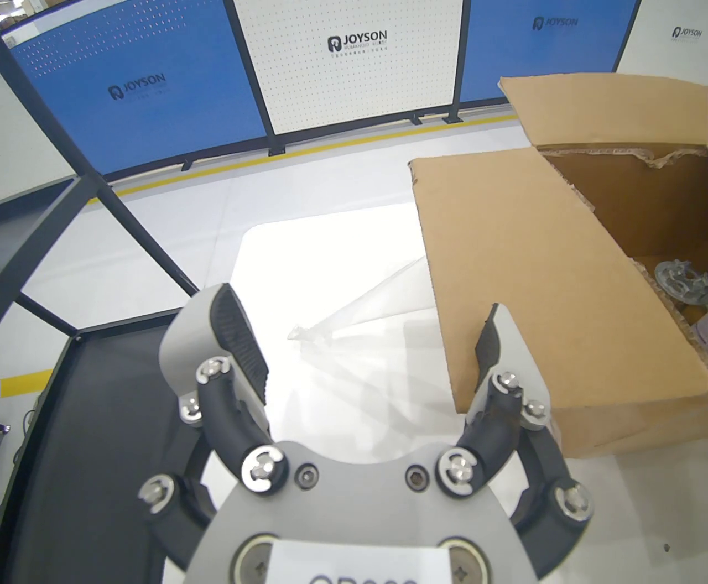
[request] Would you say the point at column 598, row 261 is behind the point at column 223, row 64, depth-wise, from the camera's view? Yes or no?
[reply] No
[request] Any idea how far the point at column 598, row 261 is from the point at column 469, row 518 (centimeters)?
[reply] 15.9 cm
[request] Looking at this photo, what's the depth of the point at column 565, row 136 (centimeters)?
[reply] 23.8 cm
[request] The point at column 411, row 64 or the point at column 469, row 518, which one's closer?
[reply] The point at column 469, row 518
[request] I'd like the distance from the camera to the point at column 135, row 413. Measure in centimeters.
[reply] 49.5 cm
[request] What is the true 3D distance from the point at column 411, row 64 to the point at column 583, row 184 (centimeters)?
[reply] 217.5 cm
